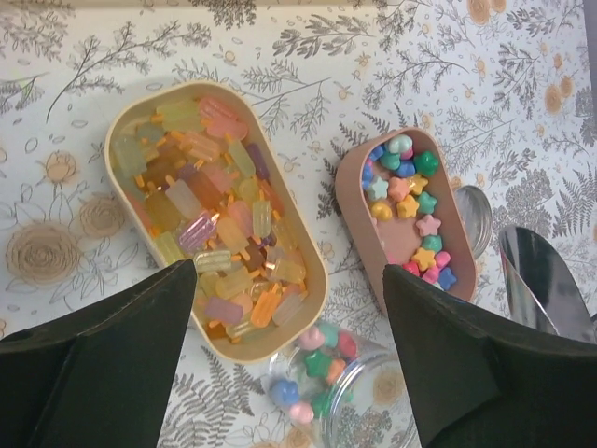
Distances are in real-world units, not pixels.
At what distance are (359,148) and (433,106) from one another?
0.13 meters

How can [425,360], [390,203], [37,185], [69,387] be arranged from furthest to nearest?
[390,203], [37,185], [425,360], [69,387]

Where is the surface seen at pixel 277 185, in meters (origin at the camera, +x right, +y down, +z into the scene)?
(-0.010, -0.031, 0.268)

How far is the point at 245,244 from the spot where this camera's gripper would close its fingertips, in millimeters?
126

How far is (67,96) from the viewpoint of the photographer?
232mm

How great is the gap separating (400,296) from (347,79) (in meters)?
0.26

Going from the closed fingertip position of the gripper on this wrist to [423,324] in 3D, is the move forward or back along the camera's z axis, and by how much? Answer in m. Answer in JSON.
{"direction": "back", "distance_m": 0.044}

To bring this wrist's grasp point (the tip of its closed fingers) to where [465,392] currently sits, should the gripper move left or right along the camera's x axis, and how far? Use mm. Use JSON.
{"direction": "right", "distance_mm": 40}

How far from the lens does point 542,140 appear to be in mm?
488

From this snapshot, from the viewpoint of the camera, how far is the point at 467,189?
1.354ft

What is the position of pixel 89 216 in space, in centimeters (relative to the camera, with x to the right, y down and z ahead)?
(-13.4, -0.8, 24.0)

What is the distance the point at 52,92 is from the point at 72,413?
227 millimetres

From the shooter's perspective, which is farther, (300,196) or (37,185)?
(300,196)

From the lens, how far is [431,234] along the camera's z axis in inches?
14.54

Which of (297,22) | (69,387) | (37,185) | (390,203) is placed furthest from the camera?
(390,203)

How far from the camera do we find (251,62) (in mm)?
289

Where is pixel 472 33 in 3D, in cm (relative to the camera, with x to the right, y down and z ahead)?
(20.7, -22.2, 41.3)

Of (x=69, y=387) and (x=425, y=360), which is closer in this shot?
(x=69, y=387)

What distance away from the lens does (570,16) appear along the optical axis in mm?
509

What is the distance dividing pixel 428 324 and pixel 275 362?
0.756 feet

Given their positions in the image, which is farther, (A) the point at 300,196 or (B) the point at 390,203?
(B) the point at 390,203

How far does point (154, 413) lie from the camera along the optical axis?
10.9 centimetres

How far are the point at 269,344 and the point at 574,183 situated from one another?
0.53m

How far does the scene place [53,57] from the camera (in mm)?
228

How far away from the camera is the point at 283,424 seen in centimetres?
31.5

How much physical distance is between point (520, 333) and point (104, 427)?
9.4cm

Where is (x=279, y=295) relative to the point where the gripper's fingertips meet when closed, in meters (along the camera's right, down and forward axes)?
(-0.008, 0.035, 0.136)
